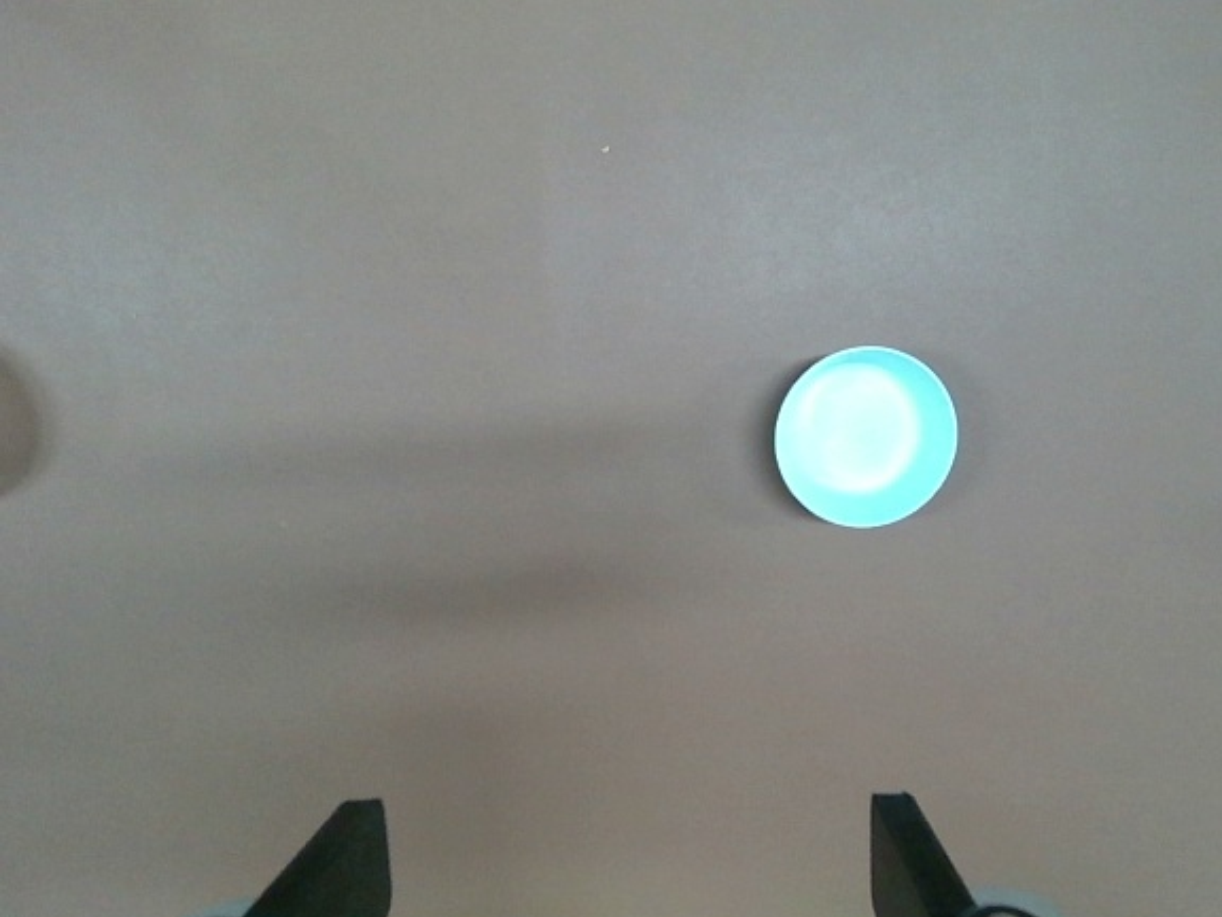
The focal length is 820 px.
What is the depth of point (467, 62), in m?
0.53
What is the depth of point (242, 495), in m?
0.60
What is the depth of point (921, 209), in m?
0.55
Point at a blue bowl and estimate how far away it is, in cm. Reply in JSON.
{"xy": [864, 434], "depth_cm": 58.4}
